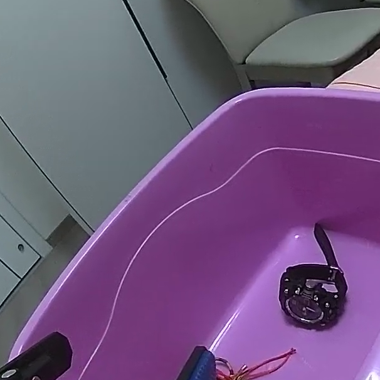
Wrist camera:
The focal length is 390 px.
> For this image, is the camera closer to the black watch seen at (312,300) or not, when compared with pixel (27,227)? Answer yes or no.
yes
> How far from the camera would you say pixel (370,376) is (meters)? Reply in plain English.
Close to 0.132 meters.
> Pick the nearer of pixel (299,129) and pixel (266,214). Reply in plain English.
Going with pixel (299,129).
> Give the depth of pixel (267,338) relative to the camera. Report lengths in meters. Reply in plain English.
About 0.371 meters from the camera.
> From where this photo was taken, how far away is pixel (29,257) (meters)? Reply in plain English.
Roughly 1.795 meters from the viewpoint.
